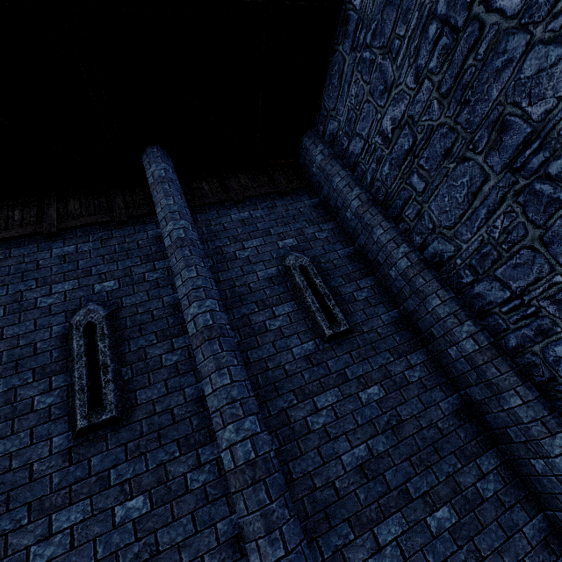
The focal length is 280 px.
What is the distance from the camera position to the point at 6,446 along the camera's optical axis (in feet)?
10.4

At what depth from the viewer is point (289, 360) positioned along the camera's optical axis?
13.6 feet

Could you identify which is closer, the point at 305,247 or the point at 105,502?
the point at 105,502

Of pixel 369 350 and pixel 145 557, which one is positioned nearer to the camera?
pixel 145 557

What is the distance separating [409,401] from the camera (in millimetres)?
4020

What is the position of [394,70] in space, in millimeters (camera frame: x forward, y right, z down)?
(4160, 1684, -3114)

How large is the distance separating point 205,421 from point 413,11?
5.95 meters

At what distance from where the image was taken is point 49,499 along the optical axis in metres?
2.97

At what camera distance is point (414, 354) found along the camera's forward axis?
4.45 meters

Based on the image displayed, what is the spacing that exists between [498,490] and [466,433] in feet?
2.15

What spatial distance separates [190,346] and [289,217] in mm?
3265

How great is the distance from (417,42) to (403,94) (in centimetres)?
58

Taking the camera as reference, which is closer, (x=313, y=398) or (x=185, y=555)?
(x=185, y=555)

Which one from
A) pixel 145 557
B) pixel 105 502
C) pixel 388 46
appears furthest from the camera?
pixel 388 46

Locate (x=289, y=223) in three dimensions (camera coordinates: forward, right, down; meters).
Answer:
(5.77, 0.17, -1.18)

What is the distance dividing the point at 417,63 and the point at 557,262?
3.08 m

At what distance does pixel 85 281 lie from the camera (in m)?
4.46

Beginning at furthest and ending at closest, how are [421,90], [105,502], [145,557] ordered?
[421,90]
[105,502]
[145,557]

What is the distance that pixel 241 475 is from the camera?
8.67 ft

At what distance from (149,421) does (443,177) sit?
5035mm

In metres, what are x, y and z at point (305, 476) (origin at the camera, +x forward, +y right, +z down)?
(3.36, 0.29, 2.34)

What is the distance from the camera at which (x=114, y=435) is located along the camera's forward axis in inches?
132

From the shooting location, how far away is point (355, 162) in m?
5.49
